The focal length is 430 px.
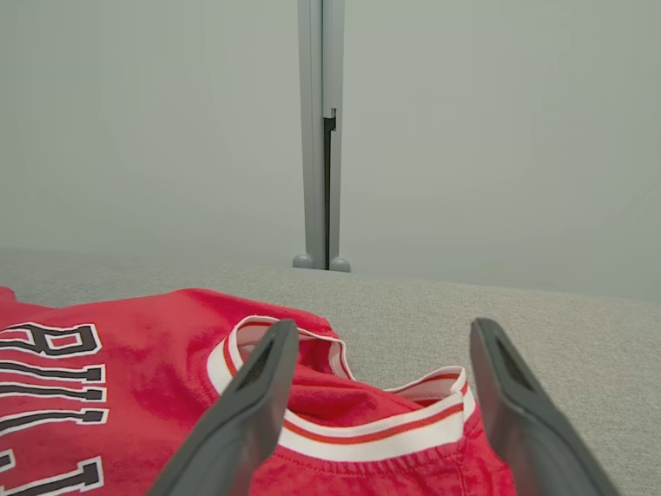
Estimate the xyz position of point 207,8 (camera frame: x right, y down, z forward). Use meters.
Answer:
(-0.187, -0.365, 0.676)

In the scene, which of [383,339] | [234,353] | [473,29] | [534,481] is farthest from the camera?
[473,29]

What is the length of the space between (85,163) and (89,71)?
0.537 feet

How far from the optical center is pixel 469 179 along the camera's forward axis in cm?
71.3

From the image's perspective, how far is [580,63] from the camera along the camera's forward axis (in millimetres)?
616

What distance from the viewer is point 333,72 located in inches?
27.02

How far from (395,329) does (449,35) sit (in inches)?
19.37

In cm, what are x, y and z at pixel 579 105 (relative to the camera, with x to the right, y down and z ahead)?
(38.7, -22.3, 63.8)

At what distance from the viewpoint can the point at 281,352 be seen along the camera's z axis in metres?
0.091

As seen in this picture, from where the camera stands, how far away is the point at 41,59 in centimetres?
75.2

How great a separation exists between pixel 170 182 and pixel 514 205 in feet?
2.011

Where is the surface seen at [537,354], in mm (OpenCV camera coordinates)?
(166, 86, 330)

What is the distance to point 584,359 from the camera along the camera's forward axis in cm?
33.0

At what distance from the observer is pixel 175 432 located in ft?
0.640

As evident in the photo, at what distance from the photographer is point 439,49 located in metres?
0.643

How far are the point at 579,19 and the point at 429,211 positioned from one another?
0.364m

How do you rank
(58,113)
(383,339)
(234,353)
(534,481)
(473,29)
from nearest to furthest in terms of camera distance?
1. (534,481)
2. (234,353)
3. (383,339)
4. (473,29)
5. (58,113)

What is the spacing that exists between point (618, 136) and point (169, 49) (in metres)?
0.730

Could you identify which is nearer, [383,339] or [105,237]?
[383,339]

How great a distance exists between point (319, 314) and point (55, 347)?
0.635 feet

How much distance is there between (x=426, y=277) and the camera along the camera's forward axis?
0.804 meters

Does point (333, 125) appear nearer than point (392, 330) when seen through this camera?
No

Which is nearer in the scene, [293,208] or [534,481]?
[534,481]
